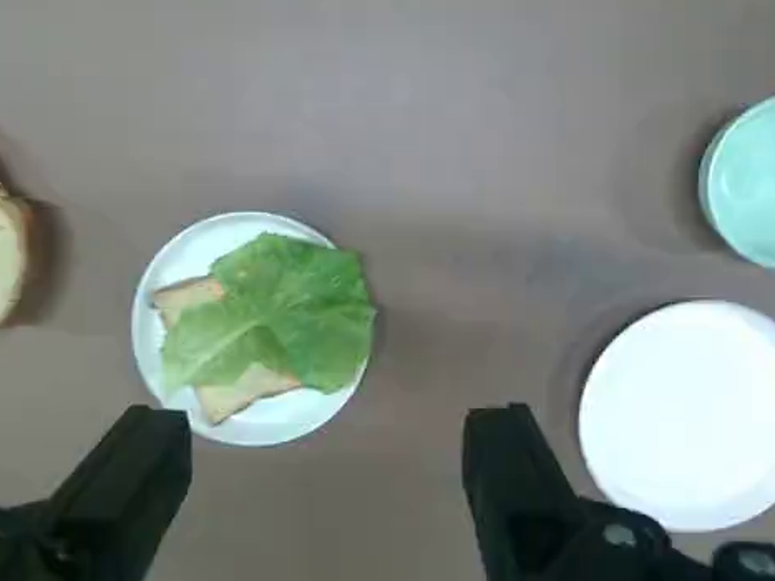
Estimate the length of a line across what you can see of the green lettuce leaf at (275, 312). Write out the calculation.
Physical span ≈ 13.9 cm
Endpoints: (187, 310), (373, 316)
Apparent span = √((373 - 187)² + (316 - 310)²) = 186 px
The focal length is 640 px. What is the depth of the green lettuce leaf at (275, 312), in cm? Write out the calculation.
Depth = focal length · physical span / apparent span = 640 · 13.9 / 186 = 47.8 cm
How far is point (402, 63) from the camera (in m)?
0.49
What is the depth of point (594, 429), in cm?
50.1
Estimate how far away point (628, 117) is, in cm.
48.8
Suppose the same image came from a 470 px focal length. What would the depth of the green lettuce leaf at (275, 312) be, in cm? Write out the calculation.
Depth = focal length · physical span / apparent span = 470 · 13.9 / 186 = 35.1 cm
